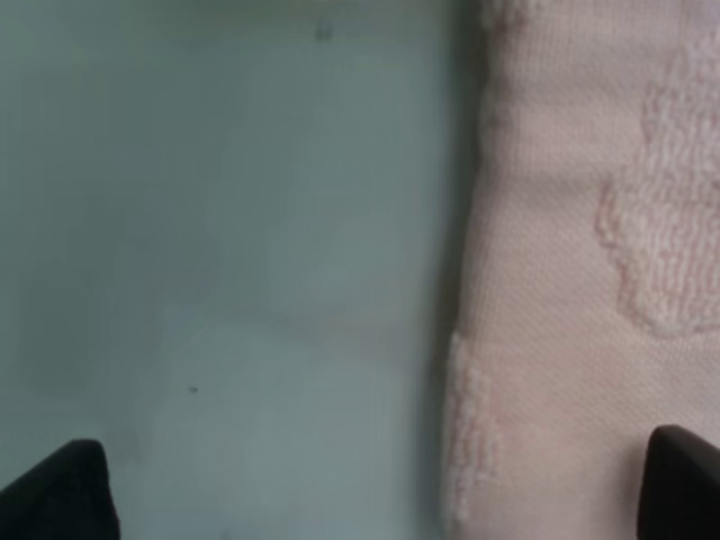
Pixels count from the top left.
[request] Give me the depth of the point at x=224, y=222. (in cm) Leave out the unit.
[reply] 12.2
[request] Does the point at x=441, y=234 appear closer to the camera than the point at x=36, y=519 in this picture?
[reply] No.
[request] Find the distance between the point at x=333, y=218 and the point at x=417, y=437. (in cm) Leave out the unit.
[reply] 4.7
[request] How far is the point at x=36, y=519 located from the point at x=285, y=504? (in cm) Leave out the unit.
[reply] 6.0
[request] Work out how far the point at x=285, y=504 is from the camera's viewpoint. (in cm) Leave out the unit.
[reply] 14.2
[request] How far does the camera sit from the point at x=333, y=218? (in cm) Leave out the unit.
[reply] 12.0
